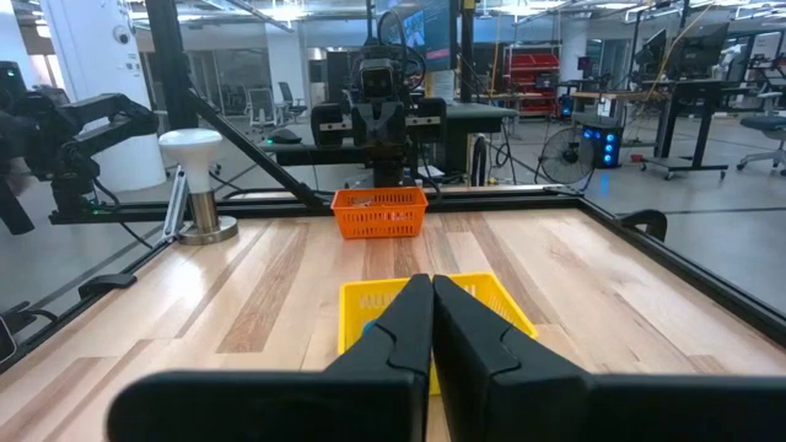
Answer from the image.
* **the yellow basket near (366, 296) vertical offset from gripper line, gripper frame:** Down by 0.149 m
* **fingertip approach distance the yellow basket:** 0.245 m
* **gripper lateral delta to the yellow basket:** Left by 0.037 m
